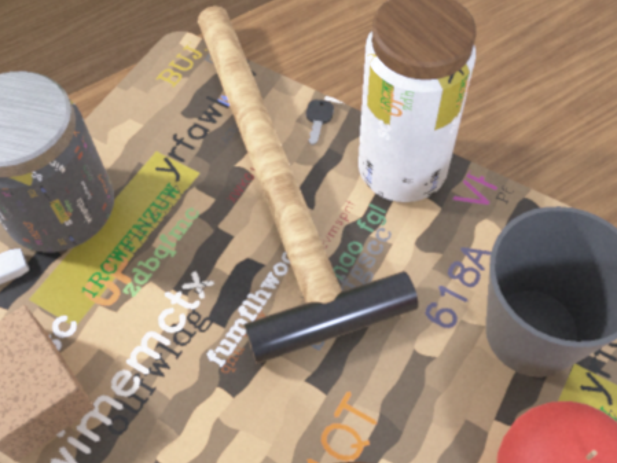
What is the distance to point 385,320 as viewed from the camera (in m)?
0.503

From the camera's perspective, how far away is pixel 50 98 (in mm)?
468

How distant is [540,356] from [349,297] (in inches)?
4.81

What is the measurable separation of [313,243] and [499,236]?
12.7cm

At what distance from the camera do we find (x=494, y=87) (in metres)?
0.605

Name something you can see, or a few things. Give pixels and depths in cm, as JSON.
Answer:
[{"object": "key", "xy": [318, 117], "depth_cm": 58.5}, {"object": "jar", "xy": [32, 160], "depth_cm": 44.9}]

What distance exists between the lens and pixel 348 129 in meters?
0.583

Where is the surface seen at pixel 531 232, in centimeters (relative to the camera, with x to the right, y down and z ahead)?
(13.5, 0.1, 45.7)

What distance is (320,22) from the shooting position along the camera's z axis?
64.3cm

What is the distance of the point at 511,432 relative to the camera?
41.6 centimetres

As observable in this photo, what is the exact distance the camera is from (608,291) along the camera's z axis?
1.497 feet

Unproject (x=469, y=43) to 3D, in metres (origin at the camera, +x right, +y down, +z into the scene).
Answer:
(0.092, -0.107, 0.431)

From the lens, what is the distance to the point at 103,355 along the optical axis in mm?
496
